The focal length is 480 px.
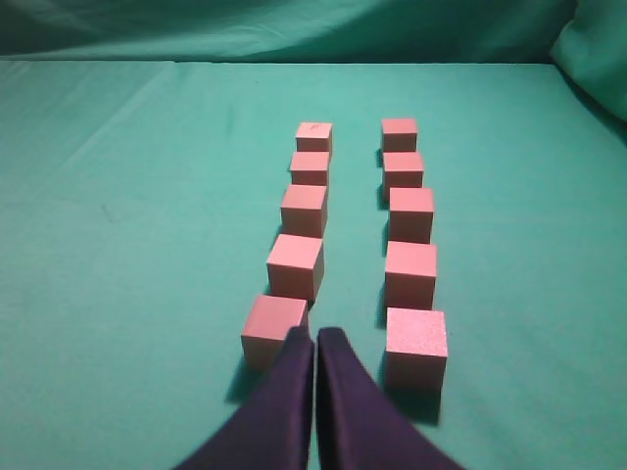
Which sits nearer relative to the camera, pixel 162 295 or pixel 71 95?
pixel 162 295

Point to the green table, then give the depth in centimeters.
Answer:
[119, 295], 31.4 centimeters

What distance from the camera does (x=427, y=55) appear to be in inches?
26.09

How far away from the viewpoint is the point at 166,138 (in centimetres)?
50.5

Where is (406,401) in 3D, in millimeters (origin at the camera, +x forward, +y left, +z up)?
(249, -47, -95)

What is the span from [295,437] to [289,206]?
280mm

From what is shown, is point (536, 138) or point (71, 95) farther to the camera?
point (71, 95)

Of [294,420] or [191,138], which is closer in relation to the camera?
[294,420]

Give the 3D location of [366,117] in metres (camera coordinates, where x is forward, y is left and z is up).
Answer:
(0.526, -0.056, 0.110)

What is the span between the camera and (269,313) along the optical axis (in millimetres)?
264

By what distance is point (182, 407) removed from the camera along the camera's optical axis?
24.9cm

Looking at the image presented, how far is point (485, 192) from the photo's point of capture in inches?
15.79

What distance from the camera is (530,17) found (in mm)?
614

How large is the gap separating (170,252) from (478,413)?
0.749 feet

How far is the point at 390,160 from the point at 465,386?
19.9 centimetres

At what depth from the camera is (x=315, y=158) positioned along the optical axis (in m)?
0.404

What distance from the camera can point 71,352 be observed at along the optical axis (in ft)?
0.905

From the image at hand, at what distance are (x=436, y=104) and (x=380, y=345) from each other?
0.351 meters
